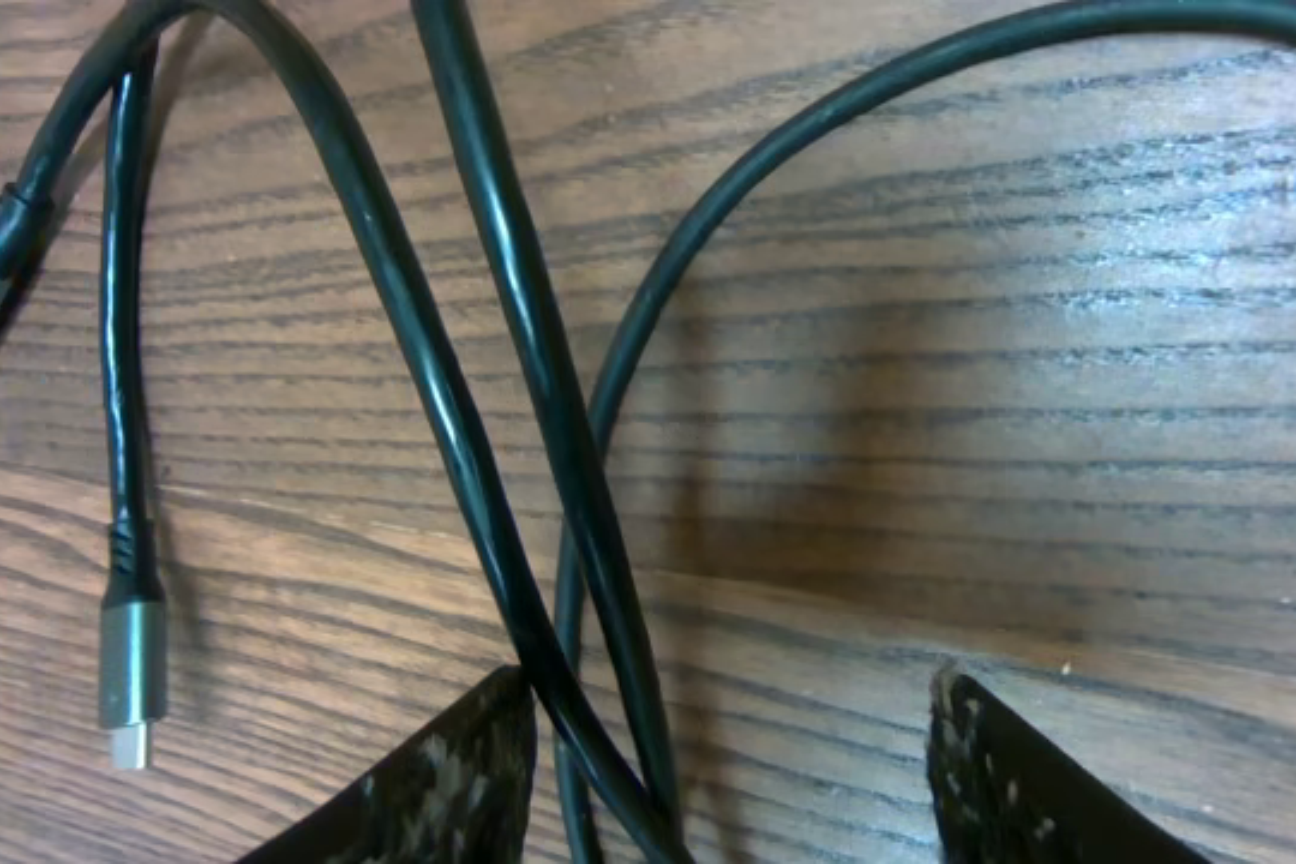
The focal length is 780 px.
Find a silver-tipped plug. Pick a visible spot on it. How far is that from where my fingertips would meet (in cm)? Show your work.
Where the fingertips would meet: at (731, 710), depth ≈ 9.5 cm
Silver-tipped plug: at (130, 663), depth ≈ 13.5 cm
Ahead = object depth − fingertip depth = 13.5 − 9.5 = 4.0 cm
Right of the fingertips ≈ -10.5 cm
Down from the fingertips ≈ 0.6 cm
Distance = √(ahead² + right² + down²) = √(4.0² + (-10.5)² + 0.6²) = 11.3 cm
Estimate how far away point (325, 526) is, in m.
0.138
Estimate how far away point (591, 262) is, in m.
0.121
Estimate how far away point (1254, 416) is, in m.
0.101
